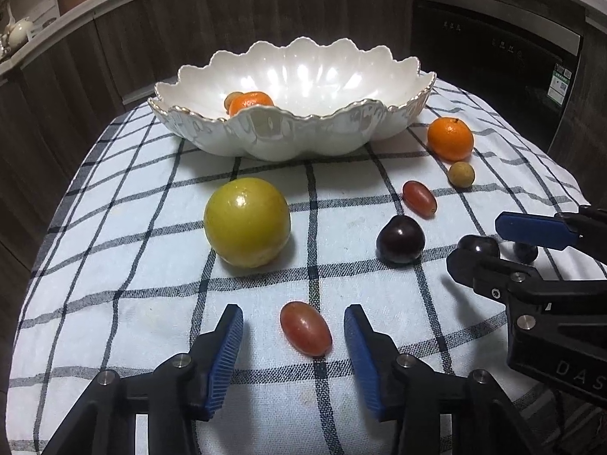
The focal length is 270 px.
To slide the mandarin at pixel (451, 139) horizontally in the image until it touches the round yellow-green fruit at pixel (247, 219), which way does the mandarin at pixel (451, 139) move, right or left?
left
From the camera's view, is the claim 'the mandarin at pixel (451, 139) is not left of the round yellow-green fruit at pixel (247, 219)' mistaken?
no
